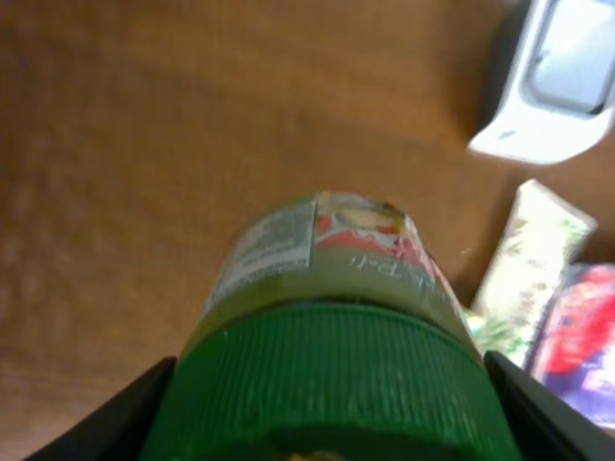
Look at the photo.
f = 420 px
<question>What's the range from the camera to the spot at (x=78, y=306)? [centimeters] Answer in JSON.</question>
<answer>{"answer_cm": 32.8}</answer>
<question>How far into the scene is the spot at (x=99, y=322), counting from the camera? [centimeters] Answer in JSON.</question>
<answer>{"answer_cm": 32.9}</answer>
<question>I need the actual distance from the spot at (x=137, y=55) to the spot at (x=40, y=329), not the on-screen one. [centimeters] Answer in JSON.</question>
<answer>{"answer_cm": 22.3}</answer>
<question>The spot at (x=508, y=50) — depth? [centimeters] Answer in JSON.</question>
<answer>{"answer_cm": 31.5}</answer>
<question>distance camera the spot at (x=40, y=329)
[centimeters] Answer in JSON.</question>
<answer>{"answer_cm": 32.5}</answer>
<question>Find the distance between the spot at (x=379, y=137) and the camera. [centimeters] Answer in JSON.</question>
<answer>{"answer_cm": 35.1}</answer>
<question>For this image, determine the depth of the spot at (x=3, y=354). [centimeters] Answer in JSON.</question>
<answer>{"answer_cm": 32.3}</answer>
